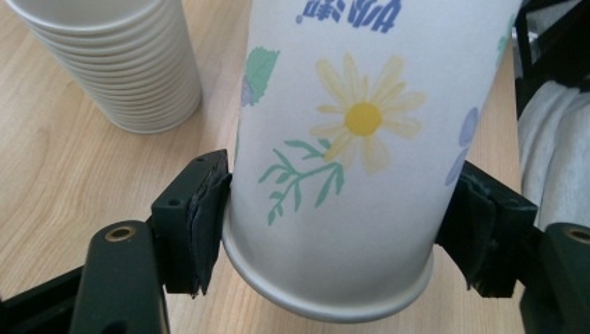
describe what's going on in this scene a black gripper is holding a white paper cup with a yellow flower and green leaves printed on it. below it is a light wood-grain table with a stack of white cups on it. some grey fabric shows at the right edge.
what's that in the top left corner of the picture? it's a stack of white paper cups nested together.
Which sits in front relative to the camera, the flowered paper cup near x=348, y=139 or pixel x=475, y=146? Closer: the flowered paper cup near x=348, y=139
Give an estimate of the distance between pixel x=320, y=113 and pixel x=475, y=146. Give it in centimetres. I get 23cm.
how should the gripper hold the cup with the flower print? gently, so the sides don't crush
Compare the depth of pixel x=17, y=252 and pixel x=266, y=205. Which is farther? My answer is pixel x=17, y=252.
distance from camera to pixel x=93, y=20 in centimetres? I'd estimate 12cm.
